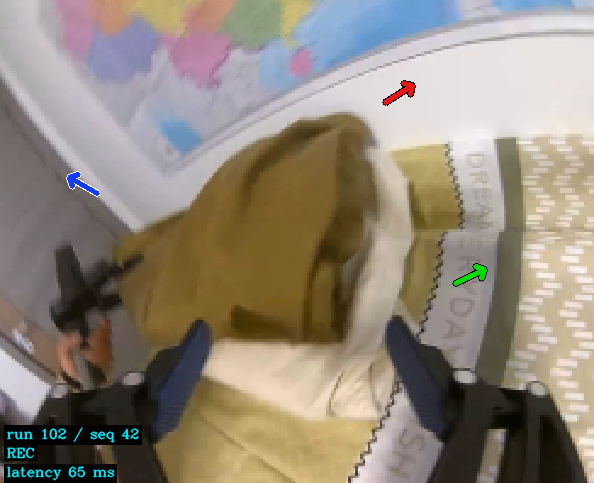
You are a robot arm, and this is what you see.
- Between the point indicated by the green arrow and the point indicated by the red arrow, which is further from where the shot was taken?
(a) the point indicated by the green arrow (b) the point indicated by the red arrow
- b
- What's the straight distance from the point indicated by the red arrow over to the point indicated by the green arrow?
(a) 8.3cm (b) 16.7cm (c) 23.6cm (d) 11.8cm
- b
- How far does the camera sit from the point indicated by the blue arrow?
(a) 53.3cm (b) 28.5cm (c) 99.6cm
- c
